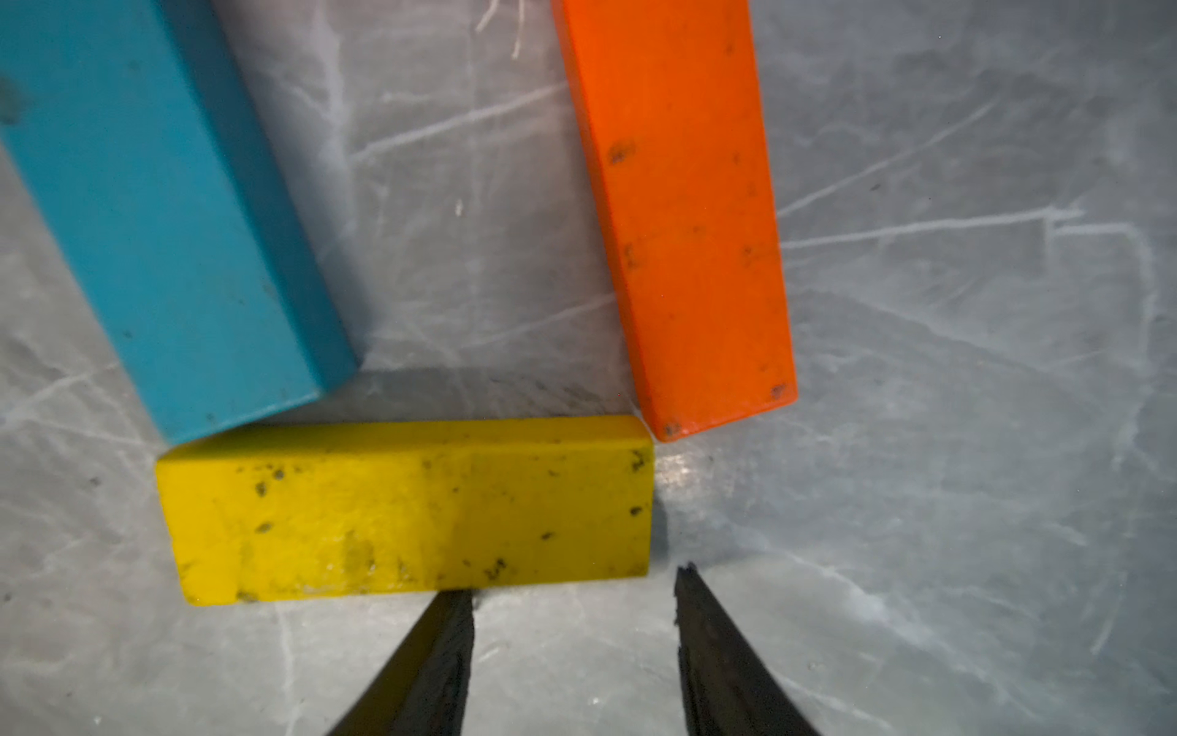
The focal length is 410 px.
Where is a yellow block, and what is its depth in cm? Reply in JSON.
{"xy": [304, 512], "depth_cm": 7.7}
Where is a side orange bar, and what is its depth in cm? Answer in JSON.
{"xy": [659, 59], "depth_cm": 6.7}
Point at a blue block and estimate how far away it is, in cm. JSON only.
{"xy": [132, 136], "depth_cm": 6.2}
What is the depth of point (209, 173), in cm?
6.4
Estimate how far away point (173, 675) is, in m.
0.099
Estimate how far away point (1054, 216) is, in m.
0.093
